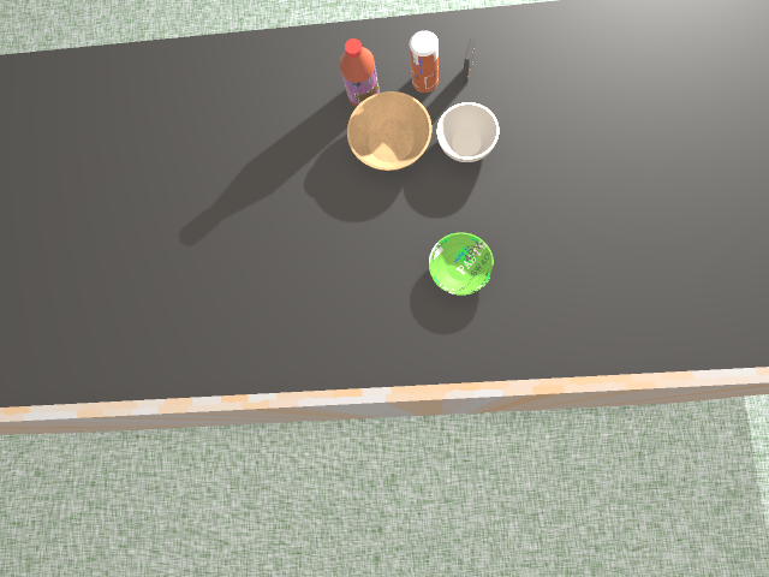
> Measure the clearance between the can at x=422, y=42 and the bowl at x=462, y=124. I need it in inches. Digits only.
2.9
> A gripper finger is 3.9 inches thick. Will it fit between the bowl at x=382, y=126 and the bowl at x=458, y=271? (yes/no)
Yes
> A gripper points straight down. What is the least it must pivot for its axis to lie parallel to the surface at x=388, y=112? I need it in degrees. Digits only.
43
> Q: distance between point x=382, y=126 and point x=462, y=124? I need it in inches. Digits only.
6.2
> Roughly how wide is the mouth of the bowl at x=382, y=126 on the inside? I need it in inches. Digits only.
6.0
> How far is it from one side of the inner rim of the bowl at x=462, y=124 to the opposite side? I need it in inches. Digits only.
4.2
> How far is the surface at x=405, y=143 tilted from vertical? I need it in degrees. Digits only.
89
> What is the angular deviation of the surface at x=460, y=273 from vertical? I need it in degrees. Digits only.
89
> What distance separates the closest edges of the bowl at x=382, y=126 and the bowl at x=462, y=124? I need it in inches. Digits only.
0.4
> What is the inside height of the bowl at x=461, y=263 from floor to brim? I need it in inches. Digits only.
1.0
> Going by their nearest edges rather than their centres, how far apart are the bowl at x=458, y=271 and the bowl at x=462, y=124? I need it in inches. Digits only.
5.4
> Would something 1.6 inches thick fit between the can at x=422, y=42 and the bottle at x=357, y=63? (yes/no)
Yes
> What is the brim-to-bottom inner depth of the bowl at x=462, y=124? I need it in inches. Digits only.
2.0
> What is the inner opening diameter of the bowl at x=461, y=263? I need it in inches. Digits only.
4.4
